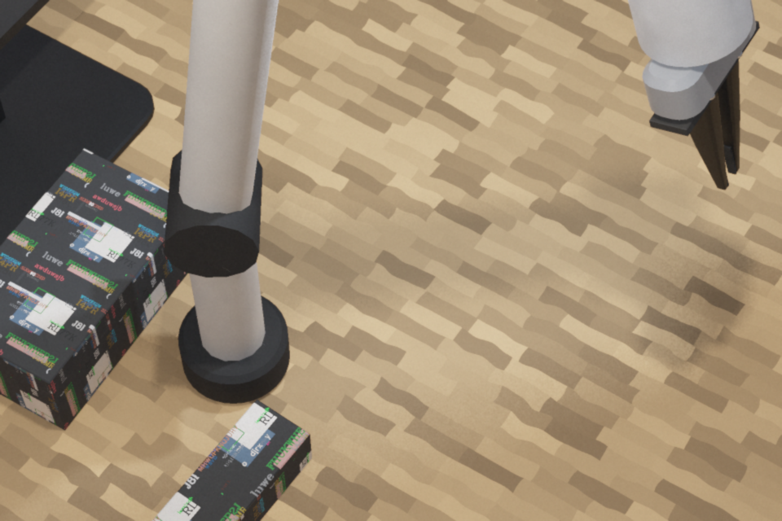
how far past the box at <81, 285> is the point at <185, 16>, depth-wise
8.6 inches.
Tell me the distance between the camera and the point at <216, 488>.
44.1 inches.
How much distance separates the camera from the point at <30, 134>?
51.6 inches.
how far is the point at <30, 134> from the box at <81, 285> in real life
7.5 inches.
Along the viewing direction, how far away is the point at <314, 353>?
47.9 inches.
